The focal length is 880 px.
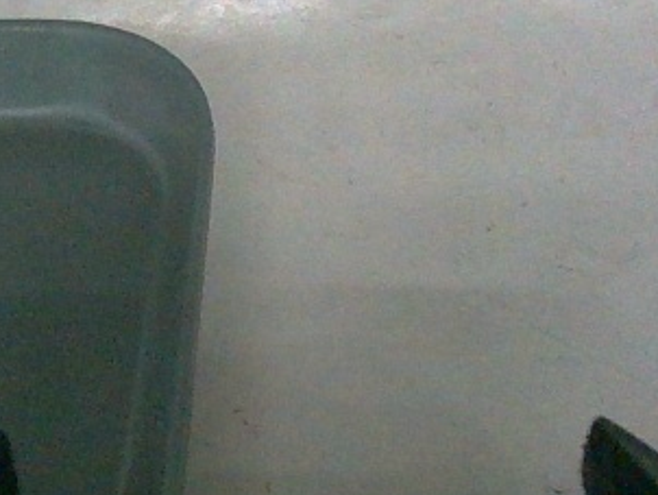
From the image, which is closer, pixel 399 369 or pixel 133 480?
pixel 133 480

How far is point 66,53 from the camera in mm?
152

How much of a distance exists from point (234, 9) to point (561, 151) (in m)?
0.083

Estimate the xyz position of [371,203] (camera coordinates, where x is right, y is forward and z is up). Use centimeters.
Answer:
(0.7, 15.8, 0.8)

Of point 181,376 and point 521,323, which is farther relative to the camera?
point 521,323

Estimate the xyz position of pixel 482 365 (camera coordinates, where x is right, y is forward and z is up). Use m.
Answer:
(0.022, 0.133, -0.018)

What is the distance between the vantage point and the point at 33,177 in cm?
14.7

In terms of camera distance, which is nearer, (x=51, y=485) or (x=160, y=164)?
(x=51, y=485)

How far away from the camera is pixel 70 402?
0.115 meters

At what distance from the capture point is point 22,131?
0.506ft

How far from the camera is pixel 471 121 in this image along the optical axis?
0.176 metres

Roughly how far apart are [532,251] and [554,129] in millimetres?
34

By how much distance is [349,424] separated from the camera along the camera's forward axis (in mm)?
124

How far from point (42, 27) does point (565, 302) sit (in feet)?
0.328

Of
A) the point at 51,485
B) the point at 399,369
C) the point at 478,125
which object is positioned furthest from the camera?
the point at 478,125

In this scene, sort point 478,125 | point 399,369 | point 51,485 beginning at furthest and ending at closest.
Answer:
1. point 478,125
2. point 399,369
3. point 51,485

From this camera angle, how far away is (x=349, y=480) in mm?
117

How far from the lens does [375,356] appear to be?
5.26 inches

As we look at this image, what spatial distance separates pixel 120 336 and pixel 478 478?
0.175ft

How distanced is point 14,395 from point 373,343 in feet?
0.178

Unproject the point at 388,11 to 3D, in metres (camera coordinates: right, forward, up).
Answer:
(0.013, 0.204, 0.054)

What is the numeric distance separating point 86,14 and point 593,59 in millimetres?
114

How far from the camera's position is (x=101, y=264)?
0.134m
